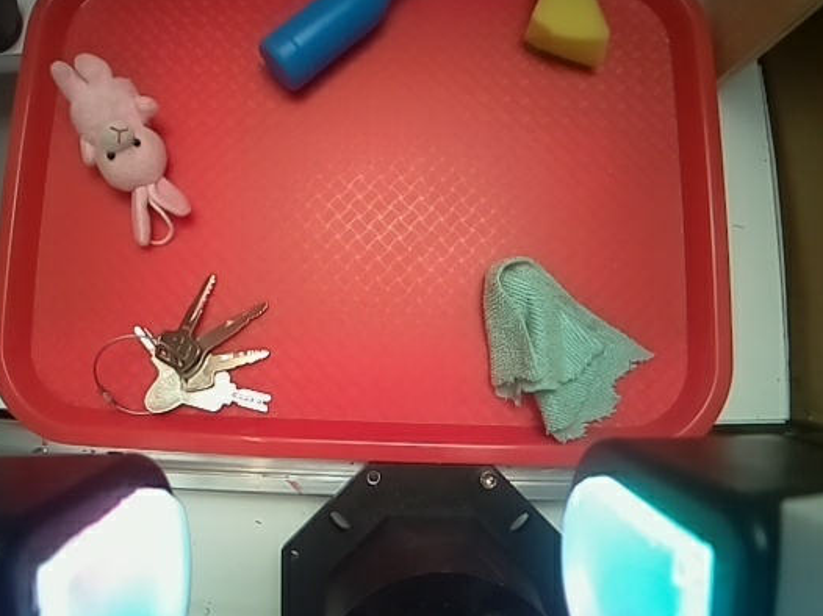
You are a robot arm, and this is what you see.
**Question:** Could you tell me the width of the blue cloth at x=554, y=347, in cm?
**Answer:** 6.5 centimeters

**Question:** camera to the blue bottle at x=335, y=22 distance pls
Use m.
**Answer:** 0.289 meters

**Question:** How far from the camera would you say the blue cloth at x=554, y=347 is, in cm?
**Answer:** 26.8 centimeters

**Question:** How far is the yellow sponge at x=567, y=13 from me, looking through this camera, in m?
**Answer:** 0.292 meters

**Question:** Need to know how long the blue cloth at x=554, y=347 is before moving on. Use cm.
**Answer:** 9.4 centimeters

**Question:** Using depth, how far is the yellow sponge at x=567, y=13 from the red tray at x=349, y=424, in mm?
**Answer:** 270 millimeters

